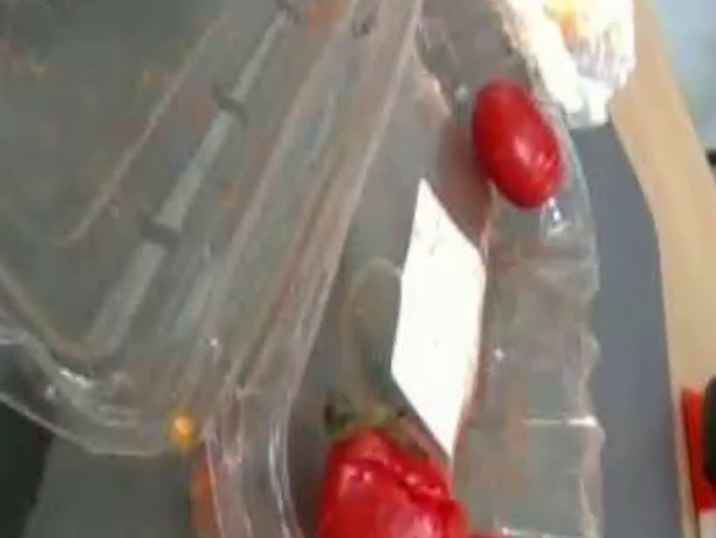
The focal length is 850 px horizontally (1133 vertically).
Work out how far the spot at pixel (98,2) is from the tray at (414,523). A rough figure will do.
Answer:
About 10 centimeters, straight-line.
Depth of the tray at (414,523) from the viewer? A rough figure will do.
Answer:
It's roughly 16 centimeters from the lens.
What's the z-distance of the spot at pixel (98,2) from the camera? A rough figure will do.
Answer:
About 17 centimeters.
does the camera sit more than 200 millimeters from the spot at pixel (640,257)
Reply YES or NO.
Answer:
YES
